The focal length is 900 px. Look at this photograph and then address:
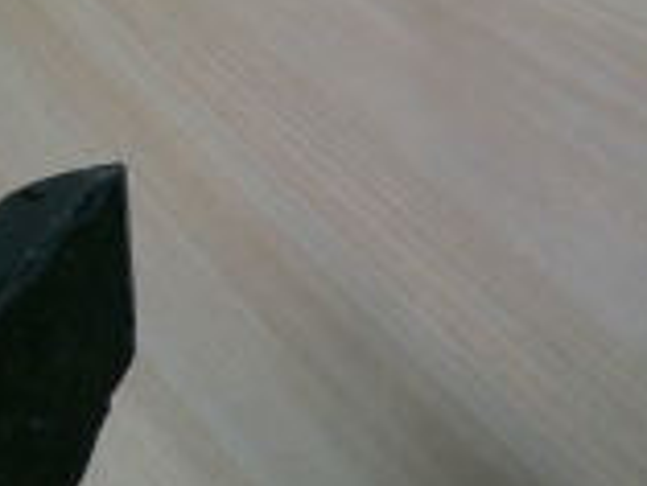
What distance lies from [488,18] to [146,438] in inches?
4.05

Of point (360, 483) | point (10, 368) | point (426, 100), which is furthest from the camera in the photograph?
point (426, 100)

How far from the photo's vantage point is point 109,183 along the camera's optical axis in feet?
0.302

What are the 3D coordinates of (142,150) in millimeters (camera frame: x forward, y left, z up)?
(182, 36, 19)

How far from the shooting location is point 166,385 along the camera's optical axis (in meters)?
0.157

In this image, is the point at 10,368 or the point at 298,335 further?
the point at 298,335

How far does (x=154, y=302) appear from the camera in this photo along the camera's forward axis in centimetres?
16.5

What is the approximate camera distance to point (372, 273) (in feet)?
0.519

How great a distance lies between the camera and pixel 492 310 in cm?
15.0

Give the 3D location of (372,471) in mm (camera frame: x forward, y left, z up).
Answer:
(143, -8, -35)

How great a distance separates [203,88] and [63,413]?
0.368 ft

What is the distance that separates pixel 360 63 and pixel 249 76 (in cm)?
2.3

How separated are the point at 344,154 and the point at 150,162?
39 millimetres

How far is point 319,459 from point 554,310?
4.5 centimetres

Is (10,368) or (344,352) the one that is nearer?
(10,368)

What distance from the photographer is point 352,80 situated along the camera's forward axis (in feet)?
0.586

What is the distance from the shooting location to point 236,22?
0.630 ft

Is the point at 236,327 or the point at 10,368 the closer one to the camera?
the point at 10,368

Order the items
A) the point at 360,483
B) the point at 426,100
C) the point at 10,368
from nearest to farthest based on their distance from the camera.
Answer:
the point at 10,368, the point at 360,483, the point at 426,100

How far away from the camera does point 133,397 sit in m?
0.157

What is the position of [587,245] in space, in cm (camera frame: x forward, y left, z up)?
(15.2, -4.5, 0.0)

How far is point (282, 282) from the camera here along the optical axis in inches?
6.35

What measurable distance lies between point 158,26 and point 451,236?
0.084 metres
